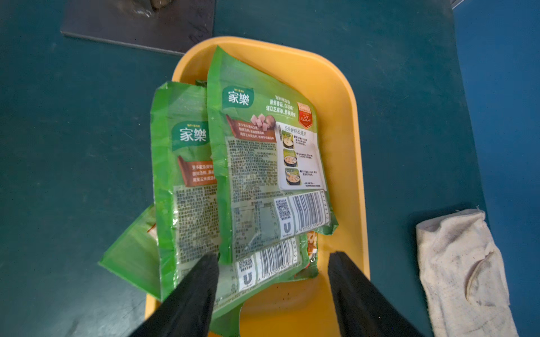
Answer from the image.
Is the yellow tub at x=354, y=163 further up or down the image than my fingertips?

Up.

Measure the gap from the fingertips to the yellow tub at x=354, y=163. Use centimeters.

12.1 centimeters.

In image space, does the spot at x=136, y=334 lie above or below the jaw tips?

Below.

